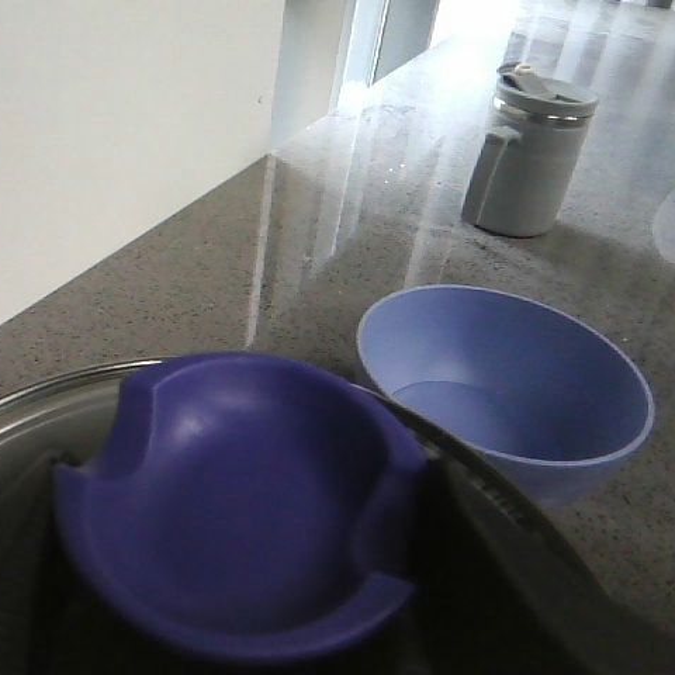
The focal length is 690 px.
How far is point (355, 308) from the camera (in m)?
0.512
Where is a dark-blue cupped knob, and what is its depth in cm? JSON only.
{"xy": [236, 492], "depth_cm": 11.5}
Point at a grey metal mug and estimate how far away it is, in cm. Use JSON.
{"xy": [530, 148], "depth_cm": 58.6}
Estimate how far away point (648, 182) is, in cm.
78.6
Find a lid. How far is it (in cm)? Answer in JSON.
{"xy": [544, 96], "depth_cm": 59.3}
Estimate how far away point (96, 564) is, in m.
0.092
